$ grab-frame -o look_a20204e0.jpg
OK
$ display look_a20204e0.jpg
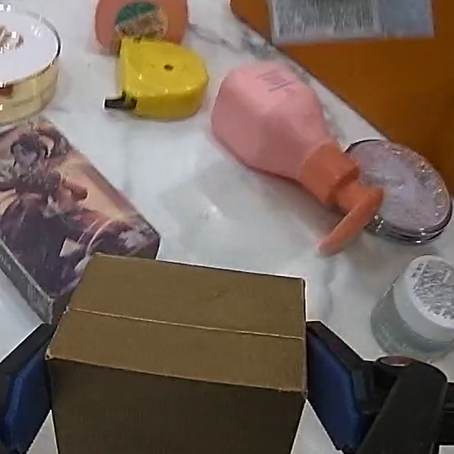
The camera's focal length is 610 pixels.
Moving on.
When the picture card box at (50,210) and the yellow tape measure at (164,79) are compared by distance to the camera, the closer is the picture card box.
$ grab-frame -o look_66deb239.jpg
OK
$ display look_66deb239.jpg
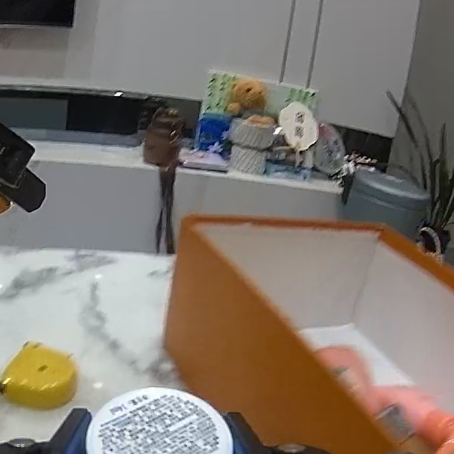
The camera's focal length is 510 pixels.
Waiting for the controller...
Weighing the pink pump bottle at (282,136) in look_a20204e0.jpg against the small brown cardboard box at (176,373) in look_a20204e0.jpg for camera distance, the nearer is the small brown cardboard box.
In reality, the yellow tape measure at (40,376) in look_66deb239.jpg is 5.4 cm wide.
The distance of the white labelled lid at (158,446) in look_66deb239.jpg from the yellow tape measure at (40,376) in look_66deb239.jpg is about 25.4 cm.
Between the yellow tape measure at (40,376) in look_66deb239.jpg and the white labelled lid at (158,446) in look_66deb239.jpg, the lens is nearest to the white labelled lid.
